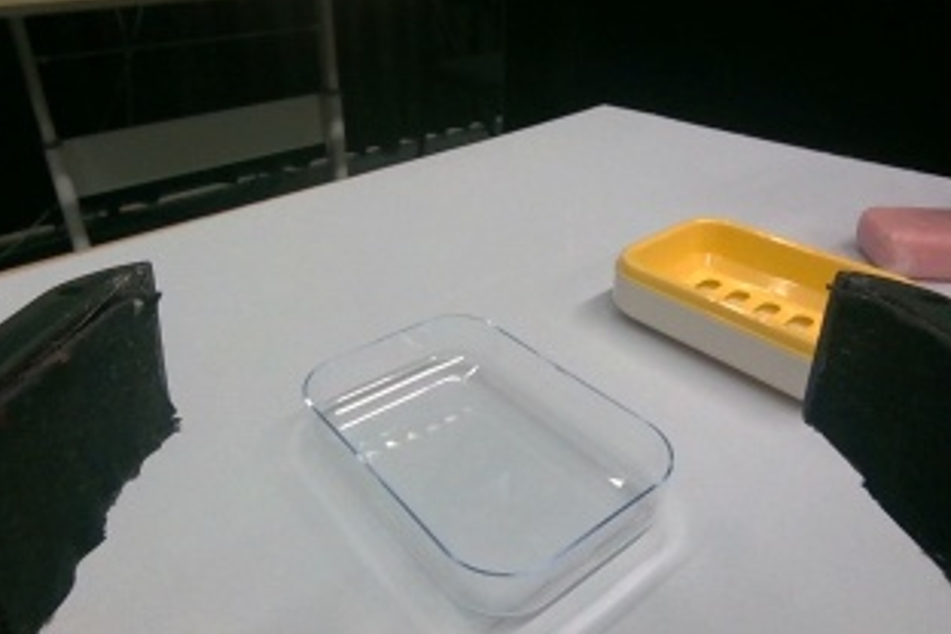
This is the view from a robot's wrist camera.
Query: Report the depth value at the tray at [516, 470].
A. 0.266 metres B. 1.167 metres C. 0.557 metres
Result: A.
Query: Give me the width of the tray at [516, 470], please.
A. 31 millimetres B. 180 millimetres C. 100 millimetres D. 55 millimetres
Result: C.
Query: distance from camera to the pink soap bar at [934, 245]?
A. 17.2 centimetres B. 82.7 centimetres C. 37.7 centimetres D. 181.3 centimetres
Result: C.
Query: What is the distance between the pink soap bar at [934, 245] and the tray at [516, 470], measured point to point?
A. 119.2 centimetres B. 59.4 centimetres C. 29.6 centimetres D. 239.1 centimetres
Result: C.
